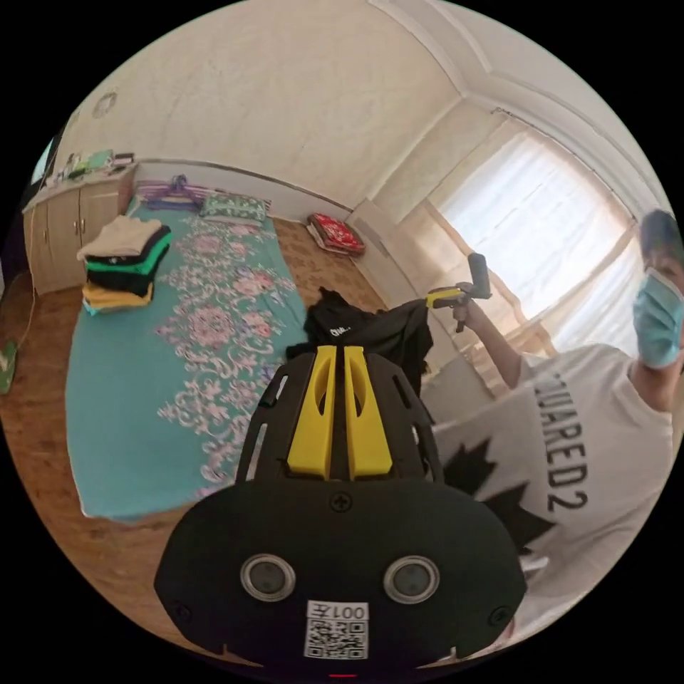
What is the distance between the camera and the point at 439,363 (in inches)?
65.88

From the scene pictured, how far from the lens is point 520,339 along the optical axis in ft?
4.38

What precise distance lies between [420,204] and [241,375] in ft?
6.86

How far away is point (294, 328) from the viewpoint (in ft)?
3.14

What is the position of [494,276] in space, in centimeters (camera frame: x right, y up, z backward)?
(122.5, 58.3, -131.6)

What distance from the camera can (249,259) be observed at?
41.72 inches

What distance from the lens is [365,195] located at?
6.338 ft

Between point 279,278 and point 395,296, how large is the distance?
1.11 meters

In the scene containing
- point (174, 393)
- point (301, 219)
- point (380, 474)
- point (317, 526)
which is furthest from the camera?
point (301, 219)

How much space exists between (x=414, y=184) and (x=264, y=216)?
5.050 ft

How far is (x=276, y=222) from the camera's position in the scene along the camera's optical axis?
157.2 cm

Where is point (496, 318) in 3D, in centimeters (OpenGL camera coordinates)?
(127.7, 24.5, -139.7)

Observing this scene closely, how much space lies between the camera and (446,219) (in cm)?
146.0

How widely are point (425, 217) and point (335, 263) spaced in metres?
0.99

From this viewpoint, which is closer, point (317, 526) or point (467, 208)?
point (317, 526)

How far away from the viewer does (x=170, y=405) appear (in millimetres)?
465

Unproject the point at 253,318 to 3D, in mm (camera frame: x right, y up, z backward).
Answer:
(-416, 135, -847)

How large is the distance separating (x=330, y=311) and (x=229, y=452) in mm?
865

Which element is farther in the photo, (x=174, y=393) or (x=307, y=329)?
(x=307, y=329)

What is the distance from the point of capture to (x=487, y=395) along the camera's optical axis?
144.2cm

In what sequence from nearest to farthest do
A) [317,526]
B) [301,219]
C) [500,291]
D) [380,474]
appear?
1. [317,526]
2. [380,474]
3. [500,291]
4. [301,219]

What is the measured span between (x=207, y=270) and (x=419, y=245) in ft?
5.60

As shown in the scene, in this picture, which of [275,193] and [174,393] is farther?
[275,193]
